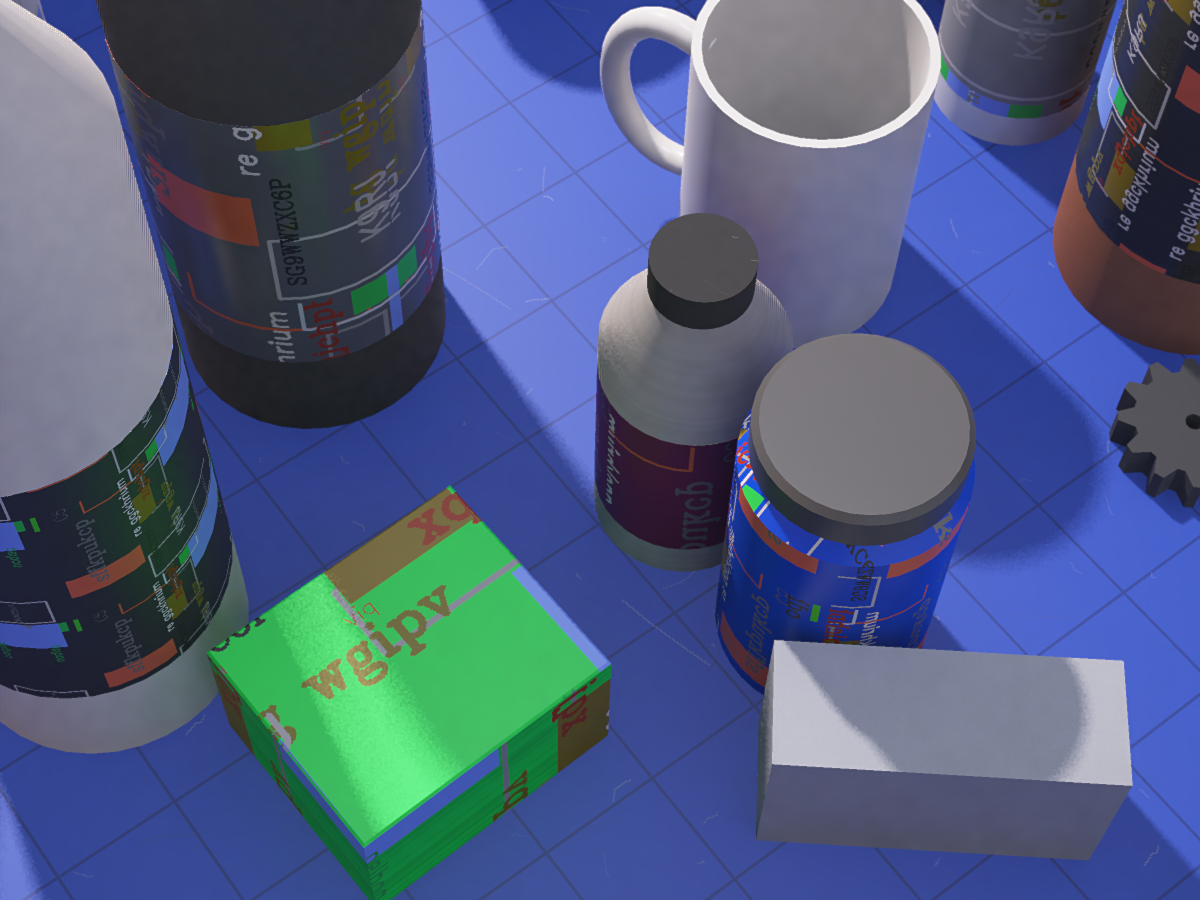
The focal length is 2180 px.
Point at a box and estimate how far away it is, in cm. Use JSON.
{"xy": [413, 693], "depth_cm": 61.1}
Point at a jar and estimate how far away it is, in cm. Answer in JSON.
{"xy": [843, 501], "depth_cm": 56.6}
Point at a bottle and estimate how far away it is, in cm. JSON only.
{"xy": [681, 390], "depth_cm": 60.9}
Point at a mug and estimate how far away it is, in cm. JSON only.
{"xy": [785, 183], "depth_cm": 66.0}
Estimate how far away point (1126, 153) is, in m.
0.680
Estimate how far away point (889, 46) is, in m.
0.695
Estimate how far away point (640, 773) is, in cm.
65.6
